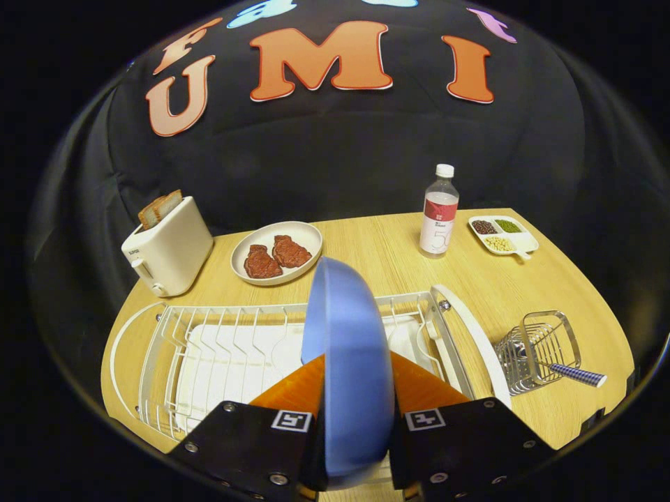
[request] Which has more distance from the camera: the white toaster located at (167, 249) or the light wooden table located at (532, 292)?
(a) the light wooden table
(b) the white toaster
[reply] b
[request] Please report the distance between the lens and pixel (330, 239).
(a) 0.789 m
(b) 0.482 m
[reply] b
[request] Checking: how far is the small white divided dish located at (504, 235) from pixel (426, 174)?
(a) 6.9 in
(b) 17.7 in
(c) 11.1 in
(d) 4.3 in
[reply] c
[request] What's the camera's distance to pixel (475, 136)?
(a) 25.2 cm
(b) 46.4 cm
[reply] b
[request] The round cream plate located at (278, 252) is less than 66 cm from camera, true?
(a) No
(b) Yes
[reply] b
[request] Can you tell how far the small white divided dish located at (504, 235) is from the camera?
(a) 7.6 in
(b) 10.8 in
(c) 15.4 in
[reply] c
